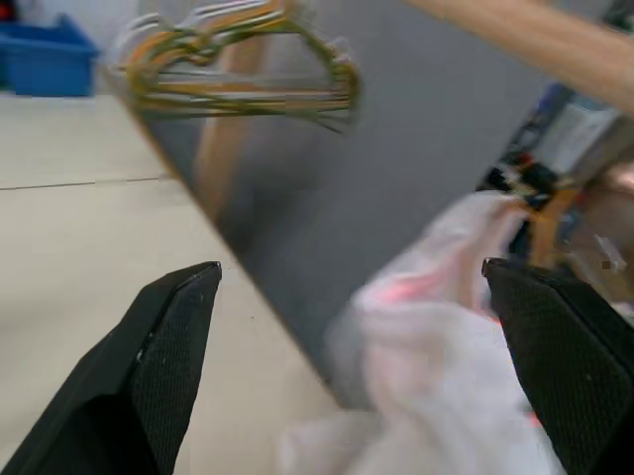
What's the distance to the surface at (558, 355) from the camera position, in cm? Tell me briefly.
Along the camera's viewing axis, the surface at (558, 355) is 7.4 cm out.
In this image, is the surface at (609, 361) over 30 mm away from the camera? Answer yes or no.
yes
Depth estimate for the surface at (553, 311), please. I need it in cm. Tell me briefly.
From where the picture was taken, the surface at (553, 311) is about 7.6 cm away.
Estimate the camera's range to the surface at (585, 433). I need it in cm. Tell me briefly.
Measured from the camera, the surface at (585, 433) is 6.7 cm away.
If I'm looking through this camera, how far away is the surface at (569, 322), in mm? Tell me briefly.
From the viewpoint of this photo, the surface at (569, 322) is 72 mm away.
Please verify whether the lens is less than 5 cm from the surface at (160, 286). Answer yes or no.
no
